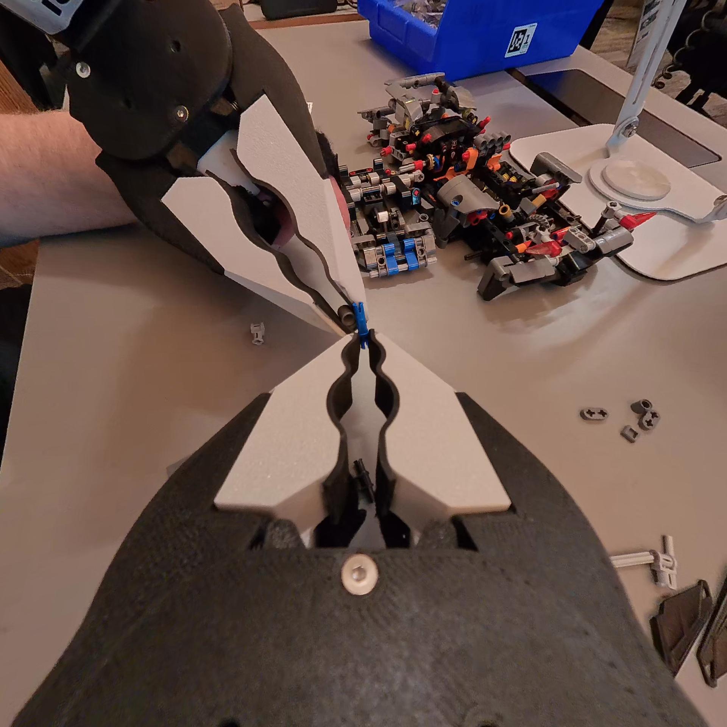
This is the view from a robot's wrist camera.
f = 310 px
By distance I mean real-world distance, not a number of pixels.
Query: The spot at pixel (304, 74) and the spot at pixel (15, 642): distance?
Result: 60.2 centimetres
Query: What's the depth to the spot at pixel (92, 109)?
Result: 12.8 centimetres
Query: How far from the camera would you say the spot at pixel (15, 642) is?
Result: 13.6 centimetres
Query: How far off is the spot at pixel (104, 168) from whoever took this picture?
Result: 13.7 centimetres
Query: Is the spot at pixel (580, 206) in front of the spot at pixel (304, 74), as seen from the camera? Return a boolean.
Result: True
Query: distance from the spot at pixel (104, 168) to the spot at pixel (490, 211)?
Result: 24.5 centimetres
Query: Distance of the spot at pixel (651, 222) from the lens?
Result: 28.4 centimetres
